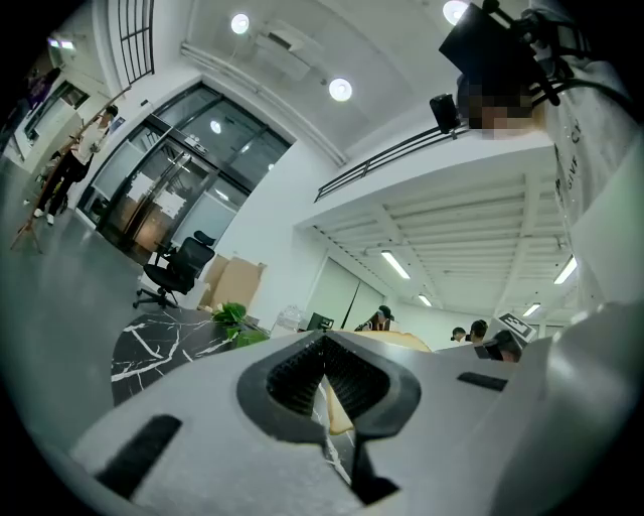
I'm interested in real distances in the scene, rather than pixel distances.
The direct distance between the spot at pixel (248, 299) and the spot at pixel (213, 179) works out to 2.67 m.
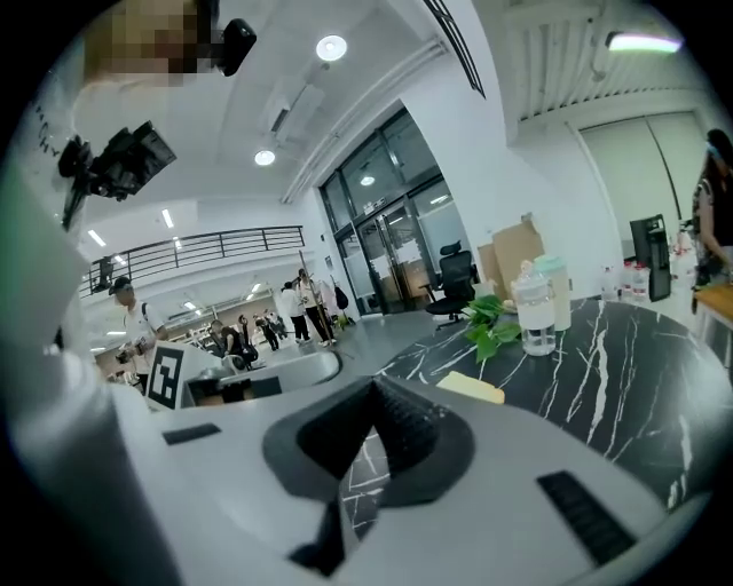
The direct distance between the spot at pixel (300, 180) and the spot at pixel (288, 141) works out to 1.17 m.
